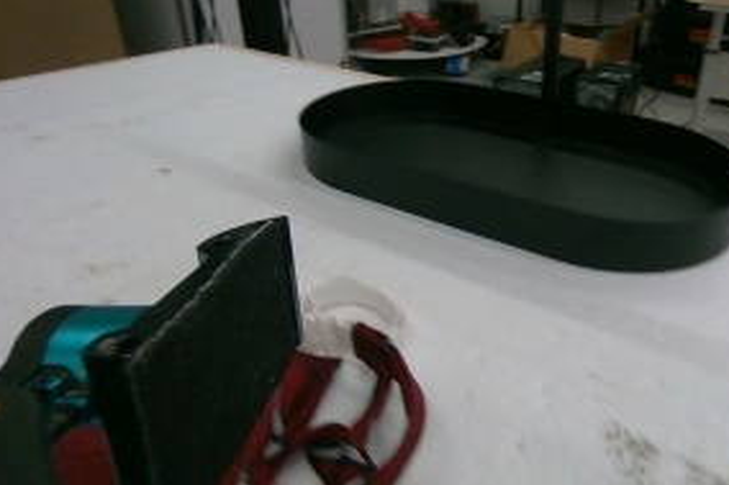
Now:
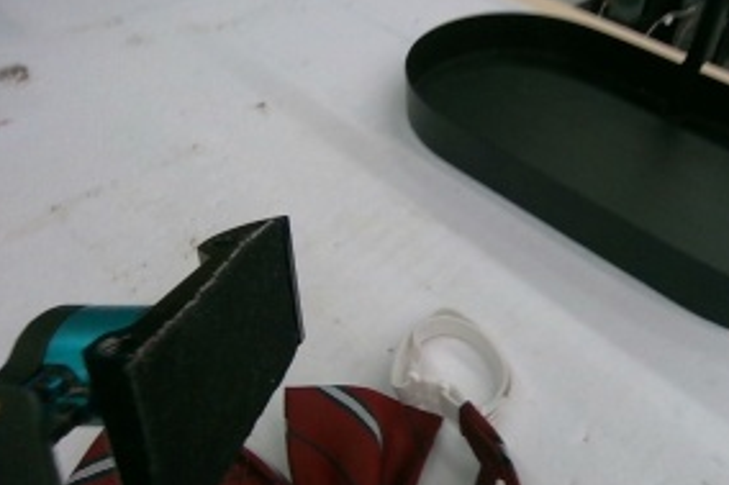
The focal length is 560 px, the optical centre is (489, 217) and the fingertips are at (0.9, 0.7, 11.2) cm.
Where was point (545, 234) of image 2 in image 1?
[435, 228]
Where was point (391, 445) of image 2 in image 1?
[290, 378]
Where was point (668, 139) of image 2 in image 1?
[542, 157]
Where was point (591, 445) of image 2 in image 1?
[485, 363]
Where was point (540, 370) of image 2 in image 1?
[434, 318]
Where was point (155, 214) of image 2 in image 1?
[52, 253]
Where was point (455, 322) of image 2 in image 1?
[351, 285]
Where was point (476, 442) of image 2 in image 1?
[369, 352]
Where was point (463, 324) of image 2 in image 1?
[359, 287]
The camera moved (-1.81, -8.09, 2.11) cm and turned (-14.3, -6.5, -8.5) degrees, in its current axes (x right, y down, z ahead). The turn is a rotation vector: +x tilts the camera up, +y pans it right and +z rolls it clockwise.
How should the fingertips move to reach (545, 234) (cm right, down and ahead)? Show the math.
Match in image 1: (435, 228)
Lens distortion: small
Corrected for the turn = (435, 228) rotated by (14.3, 6.5, 8.5) degrees = (508, 83)
Shift in y = 83 - 234 = -151 px
Pixels from centre = 83 - 217 = -134 px
Depth = (focal length × move down - pixels from centre × move ahead) / shift = (560 × (-8.09) - (-134) × 2.11) / (-151) = (-4530.4 - (-282.74)) / (-151) = -4247.66 / (-151) = 28.1 cm
Right of the camera = (x - centre x) × depth / focal length = (545 - 489) × 28.1 / 560 = 2.8 cm
Down from the camera = (y - centre y) × depth / focal length = (234 - 217) × 28.1 / 560 = 0.9 cm
Offset = (right, down, depth) - fingertips = (2.8, 0.9, 28.1) - (0.9, 0.7, 11.2) = (1.9, 0.2, 16.9) cm
Is that point where the fingertips would close? no
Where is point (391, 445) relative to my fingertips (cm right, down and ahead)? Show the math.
Match in image 1: (290, 378)
Lens distortion: small
Corrected for the turn = (290, 378) rotated by (14.3, 6.5, 8.5) degrees = (354, 207)
Shift in y = 207 - 445 = -238 px
Pixels from centre = 207 - 217 = -10 px
Depth = (focal length × move down - pixels from centre × move ahead) / shift = (560 × (-8.09) - (-10) × 2.11) / (-238) = (-4530.4 - (-21.1)) / (-238) = -4509.3 / (-238) = 18.9 cm
Right of the camera = (x - centre x) × depth / focal length = (391 - 489) × 18.9 / 560 = -3.3 cm
Down from the camera = (y - centre y) × depth / focal length = (445 - 217) × 18.9 / 560 = 7.7 cm
Offset = (right, down, depth) - fingertips = (-3.3, 7.7, 18.9) - (0.9, 0.7, 11.2) = (-4.2, 7.0, 7.7) cm
Is that point where the fingertips would close? no
